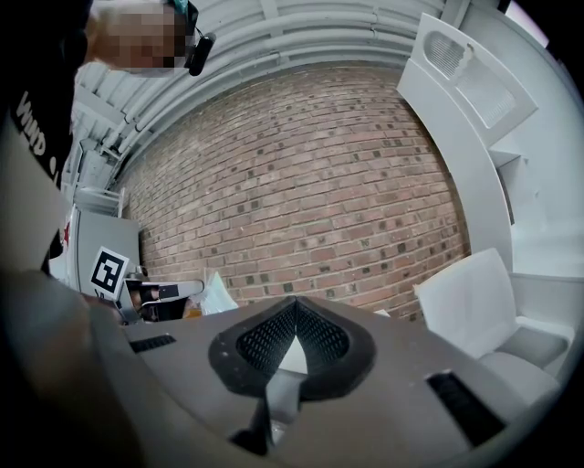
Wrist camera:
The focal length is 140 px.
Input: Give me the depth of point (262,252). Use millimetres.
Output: 628 millimetres
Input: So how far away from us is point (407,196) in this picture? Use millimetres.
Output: 543 millimetres
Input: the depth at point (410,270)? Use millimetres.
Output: 511 millimetres
